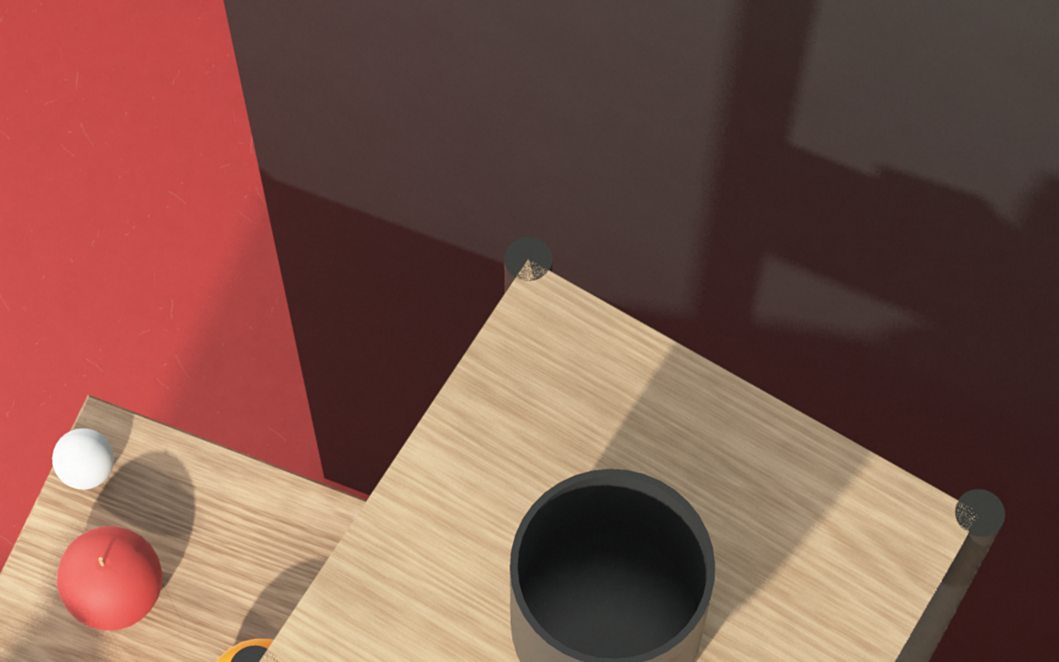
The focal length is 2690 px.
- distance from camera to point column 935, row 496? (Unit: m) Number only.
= 1.13
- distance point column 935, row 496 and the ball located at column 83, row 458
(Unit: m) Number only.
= 0.77
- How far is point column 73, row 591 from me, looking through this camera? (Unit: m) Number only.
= 1.70
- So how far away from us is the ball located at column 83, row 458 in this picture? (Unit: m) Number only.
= 1.75
